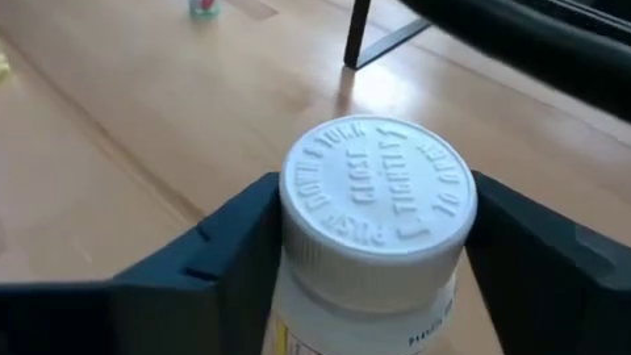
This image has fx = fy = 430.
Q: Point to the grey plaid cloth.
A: No grey plaid cloth visible
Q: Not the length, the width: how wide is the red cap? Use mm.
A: Not in frame
